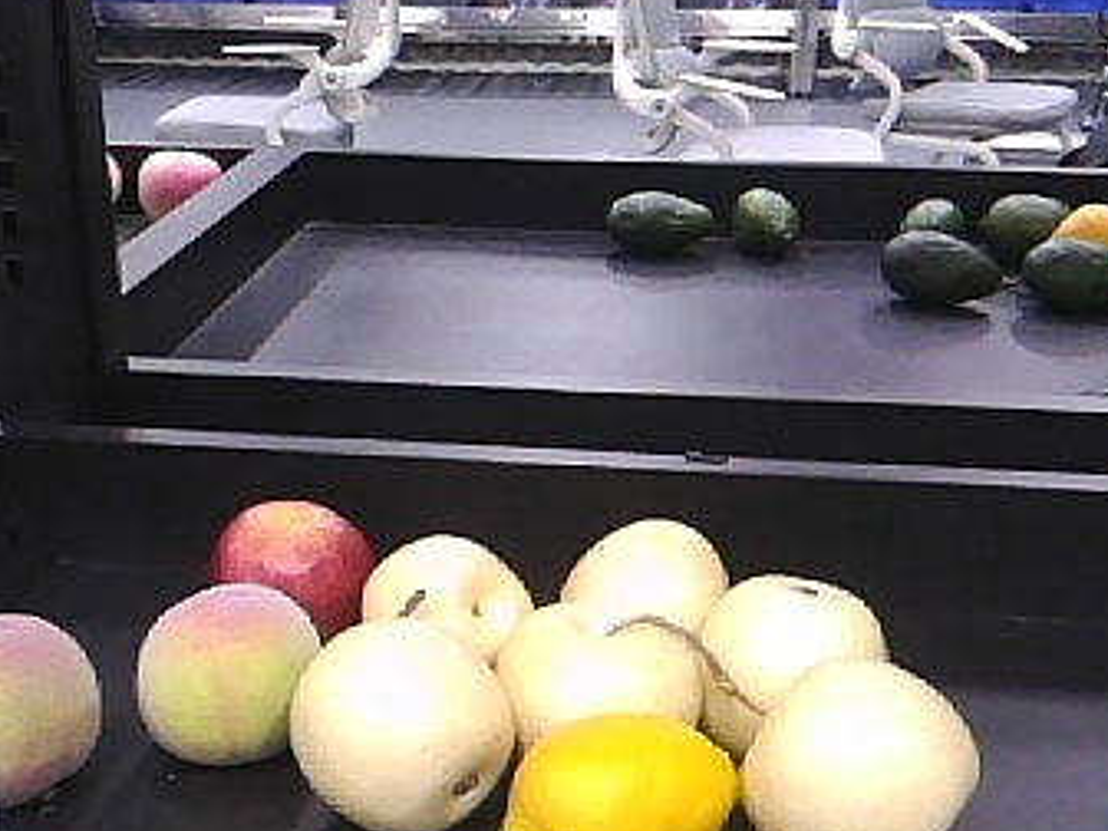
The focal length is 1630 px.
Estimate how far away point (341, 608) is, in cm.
74.6
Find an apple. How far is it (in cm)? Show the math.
Location: (400, 727)
Edge pixels: (323, 649), (477, 803)
Size in the image = sqrt((477 - 323)**2 + (803 - 649)**2) = 218 px
True size ~ 8.3 cm
Distance from the camera = focal length * true size / size in the image = 1630 * 8.3 / 218 = 62.1 cm
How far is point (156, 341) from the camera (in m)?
1.151
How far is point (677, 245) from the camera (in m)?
1.488
